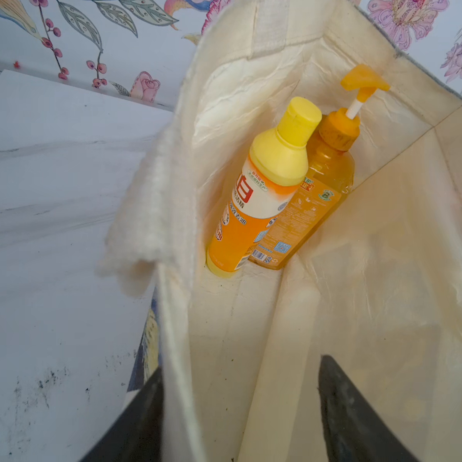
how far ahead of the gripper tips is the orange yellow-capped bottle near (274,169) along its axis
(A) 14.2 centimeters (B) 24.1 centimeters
A
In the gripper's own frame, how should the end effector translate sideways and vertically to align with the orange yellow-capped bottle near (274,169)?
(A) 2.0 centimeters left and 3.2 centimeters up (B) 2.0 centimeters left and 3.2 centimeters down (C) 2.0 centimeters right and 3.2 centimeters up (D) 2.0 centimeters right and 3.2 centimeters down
C
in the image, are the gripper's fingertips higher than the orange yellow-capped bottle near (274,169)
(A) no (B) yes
A
